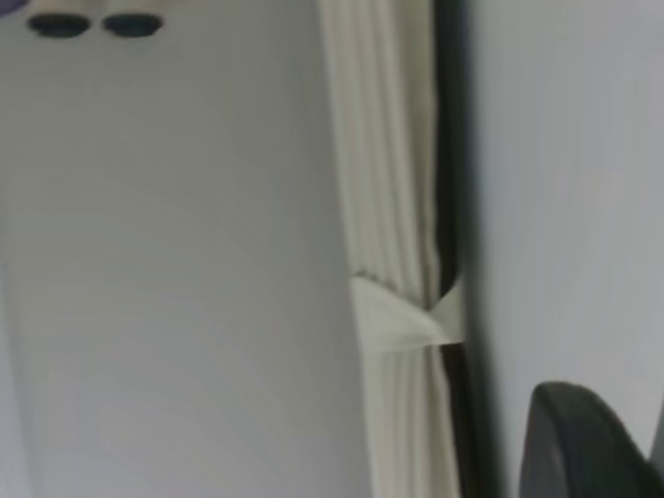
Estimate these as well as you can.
Measure pixel 377,119 to pixel 516,381, straight line.
1) 0.72 m
2) 0.38 m
2
By what amount is pixel 77,441 deeper than pixel 516,381?
1) 0.46 m
2) 0.71 m
1
How far is pixel 222,477 away from pixel 280,286?
1) 0.37 m
2) 0.68 m
1
depth from camera for pixel 152,9
1) 0.70 m
2) 1.45 m
3) 3.02 m
4) 6.30 m
2
Could you estimate how far pixel 280,286 is from the camera?
1) 2.91 m
2) 1.56 m
3) 0.84 m
2
